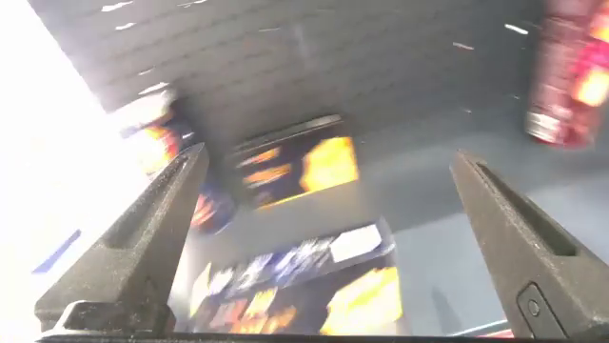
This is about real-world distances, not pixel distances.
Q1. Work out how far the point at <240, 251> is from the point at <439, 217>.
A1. about 10.2 inches

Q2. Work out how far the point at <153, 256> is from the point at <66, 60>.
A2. about 17.0 inches

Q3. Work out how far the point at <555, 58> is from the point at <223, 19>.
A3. about 15.9 inches

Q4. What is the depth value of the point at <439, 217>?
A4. about 15.1 inches

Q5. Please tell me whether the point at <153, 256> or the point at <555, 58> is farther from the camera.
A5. the point at <555, 58>

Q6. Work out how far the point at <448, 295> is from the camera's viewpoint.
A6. about 12.1 inches

